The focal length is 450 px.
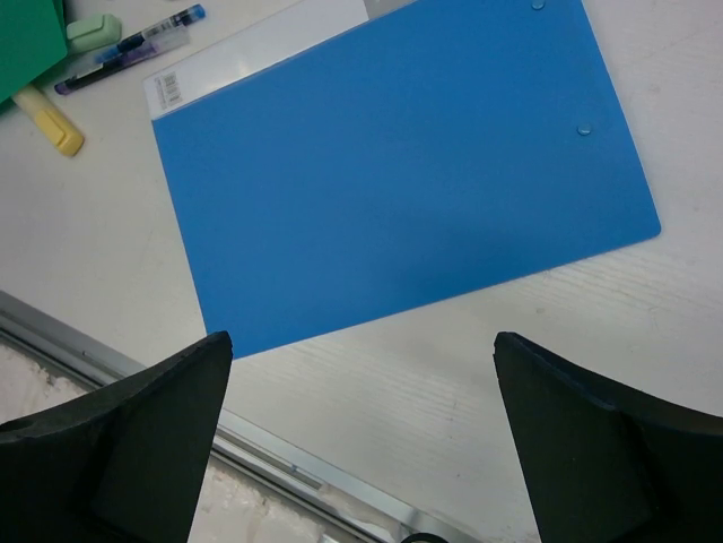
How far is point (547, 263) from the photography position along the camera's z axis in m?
0.27

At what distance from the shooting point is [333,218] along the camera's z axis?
0.31 metres

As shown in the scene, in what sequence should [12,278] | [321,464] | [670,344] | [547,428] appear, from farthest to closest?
1. [12,278]
2. [321,464]
3. [670,344]
4. [547,428]

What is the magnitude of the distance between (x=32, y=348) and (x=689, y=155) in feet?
1.70

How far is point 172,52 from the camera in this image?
1.217 feet

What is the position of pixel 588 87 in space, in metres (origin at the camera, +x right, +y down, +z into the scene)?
(0.134, -0.113, 0.267)

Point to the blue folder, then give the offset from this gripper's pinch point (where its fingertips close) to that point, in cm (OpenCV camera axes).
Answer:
(395, 170), offset (2.1, -9.4, 15.1)

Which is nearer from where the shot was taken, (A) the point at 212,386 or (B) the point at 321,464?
(A) the point at 212,386

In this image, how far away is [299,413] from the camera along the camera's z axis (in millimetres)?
312

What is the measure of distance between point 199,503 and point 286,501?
0.07 meters

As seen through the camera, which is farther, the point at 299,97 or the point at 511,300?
the point at 299,97

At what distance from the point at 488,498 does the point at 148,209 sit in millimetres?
332

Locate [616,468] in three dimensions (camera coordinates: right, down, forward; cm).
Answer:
(4.4, 3.5, 7.8)

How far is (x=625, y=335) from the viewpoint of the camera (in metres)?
0.26

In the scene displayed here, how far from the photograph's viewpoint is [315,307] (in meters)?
0.31

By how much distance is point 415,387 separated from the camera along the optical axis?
0.949 ft

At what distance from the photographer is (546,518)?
11.0 centimetres

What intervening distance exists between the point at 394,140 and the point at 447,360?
0.491 ft
